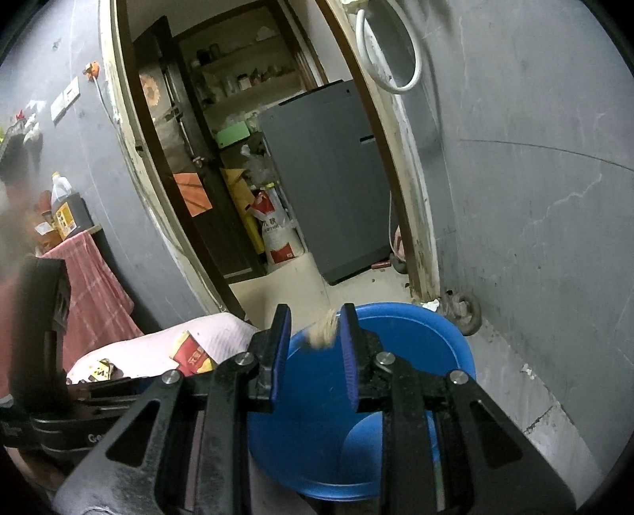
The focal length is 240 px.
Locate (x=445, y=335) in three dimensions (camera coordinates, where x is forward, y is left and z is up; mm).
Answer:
(241, -155, -98)

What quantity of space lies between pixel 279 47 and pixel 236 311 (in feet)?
6.289

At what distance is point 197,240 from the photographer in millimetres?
746

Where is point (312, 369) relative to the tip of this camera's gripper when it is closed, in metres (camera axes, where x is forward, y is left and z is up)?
(0.223, 0.001, -0.149)

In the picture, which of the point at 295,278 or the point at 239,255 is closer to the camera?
the point at 295,278

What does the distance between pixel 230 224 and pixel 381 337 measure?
50.59 inches

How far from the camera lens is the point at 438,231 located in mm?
705

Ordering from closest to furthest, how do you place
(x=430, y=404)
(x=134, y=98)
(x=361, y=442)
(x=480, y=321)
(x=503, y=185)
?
(x=430, y=404)
(x=361, y=442)
(x=503, y=185)
(x=134, y=98)
(x=480, y=321)

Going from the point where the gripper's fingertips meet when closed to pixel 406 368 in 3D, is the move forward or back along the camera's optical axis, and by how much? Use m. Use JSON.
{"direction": "back", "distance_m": 0.060}

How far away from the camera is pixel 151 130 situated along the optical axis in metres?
0.588

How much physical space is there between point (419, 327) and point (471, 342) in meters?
0.542

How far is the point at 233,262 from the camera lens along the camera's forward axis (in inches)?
60.49

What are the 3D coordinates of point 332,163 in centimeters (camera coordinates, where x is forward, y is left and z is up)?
(95.7, -8.4, 36.6)

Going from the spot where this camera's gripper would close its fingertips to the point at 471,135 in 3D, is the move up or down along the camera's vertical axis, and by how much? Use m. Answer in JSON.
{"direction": "up", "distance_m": 0.318}

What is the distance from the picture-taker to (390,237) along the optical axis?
1089mm

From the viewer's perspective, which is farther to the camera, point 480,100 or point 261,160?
point 261,160

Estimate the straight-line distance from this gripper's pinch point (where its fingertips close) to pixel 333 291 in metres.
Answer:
1.040

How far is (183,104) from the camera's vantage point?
3.704 feet

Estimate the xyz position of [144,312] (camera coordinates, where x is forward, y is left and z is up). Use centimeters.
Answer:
(69.1, 59.4, -21.6)

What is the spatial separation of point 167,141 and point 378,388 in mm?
1626

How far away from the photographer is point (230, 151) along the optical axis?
1.514 m

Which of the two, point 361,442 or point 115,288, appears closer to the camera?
point 361,442

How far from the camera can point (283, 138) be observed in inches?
34.91

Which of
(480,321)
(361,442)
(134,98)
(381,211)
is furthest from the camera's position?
(381,211)

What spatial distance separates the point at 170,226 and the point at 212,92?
148.9 cm

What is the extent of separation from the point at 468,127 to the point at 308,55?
5.034 feet

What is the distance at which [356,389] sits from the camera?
0.067 metres
